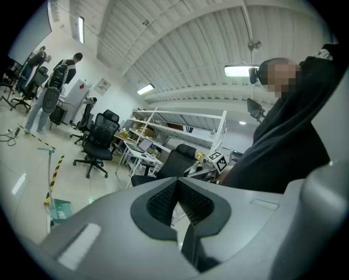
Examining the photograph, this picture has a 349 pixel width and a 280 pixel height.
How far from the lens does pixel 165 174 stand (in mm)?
1282

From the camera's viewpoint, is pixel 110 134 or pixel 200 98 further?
pixel 200 98

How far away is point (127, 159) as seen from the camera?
221.3 cm

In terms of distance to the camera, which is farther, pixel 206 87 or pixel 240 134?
pixel 240 134

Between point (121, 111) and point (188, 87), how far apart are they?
3078 mm

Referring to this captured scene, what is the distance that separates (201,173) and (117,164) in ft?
8.125

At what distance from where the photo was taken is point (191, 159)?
1.235 m

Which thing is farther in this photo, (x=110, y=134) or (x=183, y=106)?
(x=183, y=106)

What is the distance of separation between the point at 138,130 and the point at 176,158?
2056 mm

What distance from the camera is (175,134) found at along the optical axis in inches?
86.45

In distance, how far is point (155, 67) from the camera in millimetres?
2083

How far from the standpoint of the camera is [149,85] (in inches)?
93.70

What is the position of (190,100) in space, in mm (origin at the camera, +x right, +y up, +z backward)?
(527, 1355, -2782)

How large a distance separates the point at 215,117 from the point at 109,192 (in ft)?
7.023

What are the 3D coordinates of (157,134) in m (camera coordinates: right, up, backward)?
(-0.653, 0.116, -2.846)

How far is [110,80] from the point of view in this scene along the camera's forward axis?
8.220 feet

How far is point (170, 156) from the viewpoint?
1399 millimetres
